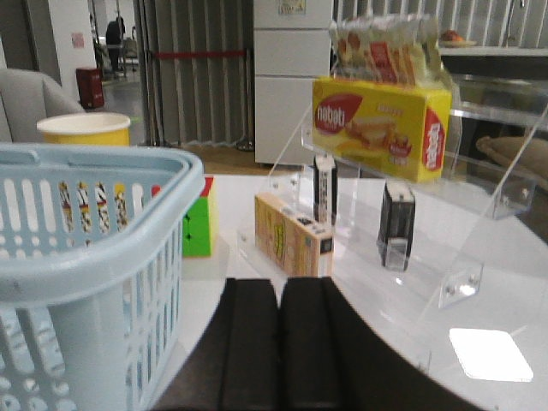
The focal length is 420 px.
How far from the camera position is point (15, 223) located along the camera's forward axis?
44.4cm

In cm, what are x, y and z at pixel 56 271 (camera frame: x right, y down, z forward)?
(-10.8, 3.8, 21.3)

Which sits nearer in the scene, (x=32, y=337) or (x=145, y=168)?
(x=32, y=337)

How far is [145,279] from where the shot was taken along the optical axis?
30.0 cm

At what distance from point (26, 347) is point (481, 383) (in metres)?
0.369

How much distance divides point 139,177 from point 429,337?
0.338 meters

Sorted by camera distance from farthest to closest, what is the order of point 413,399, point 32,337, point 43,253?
point 43,253 → point 32,337 → point 413,399

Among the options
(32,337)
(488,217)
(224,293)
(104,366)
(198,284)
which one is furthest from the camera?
(198,284)

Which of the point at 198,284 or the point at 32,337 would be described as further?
the point at 198,284

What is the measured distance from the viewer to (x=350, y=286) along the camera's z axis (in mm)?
532

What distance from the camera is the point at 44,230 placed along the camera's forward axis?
1.444 feet

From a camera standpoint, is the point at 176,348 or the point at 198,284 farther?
the point at 198,284

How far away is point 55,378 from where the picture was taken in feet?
0.863

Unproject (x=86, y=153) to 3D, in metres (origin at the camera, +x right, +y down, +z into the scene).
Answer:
(-0.181, -0.041, 0.416)

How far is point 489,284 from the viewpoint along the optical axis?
534 mm

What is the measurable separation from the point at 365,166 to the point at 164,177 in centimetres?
24.4

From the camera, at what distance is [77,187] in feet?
1.392

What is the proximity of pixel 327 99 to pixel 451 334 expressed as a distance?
313mm

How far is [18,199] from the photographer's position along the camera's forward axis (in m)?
0.429

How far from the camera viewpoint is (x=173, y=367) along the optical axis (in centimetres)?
40.4

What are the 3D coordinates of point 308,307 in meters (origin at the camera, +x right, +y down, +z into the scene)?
(0.009, 0.027, 0.101)

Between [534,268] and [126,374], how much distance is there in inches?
20.85

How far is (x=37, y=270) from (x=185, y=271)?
358 millimetres
